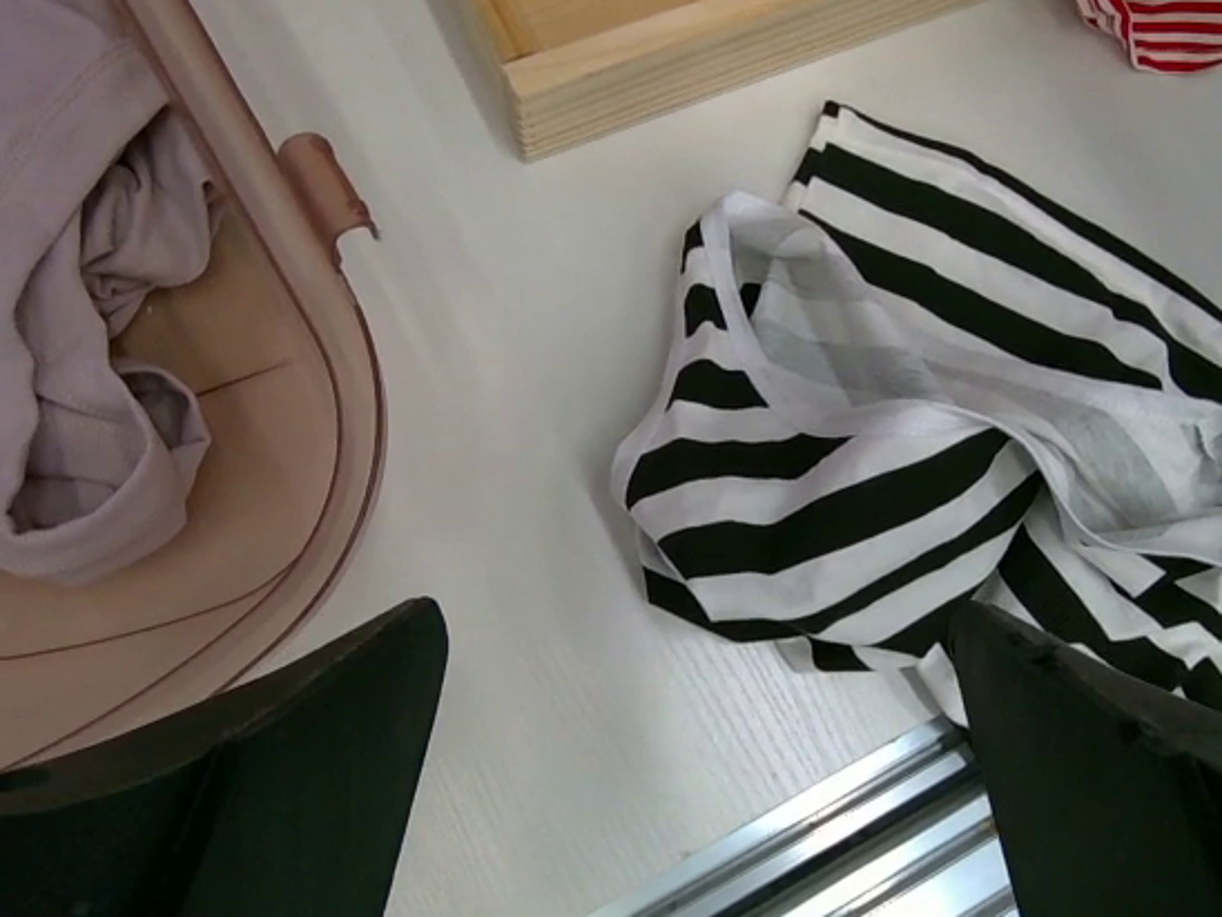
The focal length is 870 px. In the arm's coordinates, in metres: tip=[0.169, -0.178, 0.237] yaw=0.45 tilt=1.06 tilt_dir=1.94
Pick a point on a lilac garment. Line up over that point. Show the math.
Lilac garment: at (105, 221)
Going straight down, the gripper lands at: (633, 659)
Gap right in the picture ≈ -0.208 m
Gap up in the picture ≈ 0.158 m
Picture right, in the arm's axes = (cos(yaw), sin(yaw)) = (cos(0.45), sin(0.45)) = (0.900, 0.435)
Picture up, in the arm's axes = (-sin(yaw), cos(yaw)) = (-0.435, 0.900)
Move = gap right × picture right + gap up × picture up = -0.208 × (0.900, 0.435) + 0.158 × (-0.435, 0.900) = (-0.256, 0.052) m
Goal = tip + move = (0.169, -0.178) + (-0.256, 0.052) = (-0.087, -0.126) m
Length of the move = √((-0.256)² + 0.052²) = 0.261 m
Lined up to begin with (within 0.02 m)? 0.261 ≥ 0.02, so no
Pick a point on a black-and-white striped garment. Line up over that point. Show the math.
Black-and-white striped garment: at (939, 396)
Going straight down, the gripper lands at: (633, 659)
Gap right in the picture ≈ 0.110 m
Gap up in the picture ≈ 0.098 m
Picture right, in the arm's axes = (cos(yaw), sin(yaw)) = (cos(0.45), sin(0.45)) = (0.900, 0.435)
Picture up, in the arm's axes = (-sin(yaw), cos(yaw)) = (-0.435, 0.900)
Move = gap right × picture right + gap up × picture up = 0.110 × (0.900, 0.435) + 0.098 × (-0.435, 0.900) = (0.056, 0.136) m
Goal = tip + move = (0.169, -0.178) + (0.056, 0.136) = (0.225, -0.042) m
Length of the move = √(0.056² + 0.136²) = 0.147 m
Lined up to begin with (within 0.02 m)? 0.147 ≥ 0.02, so no
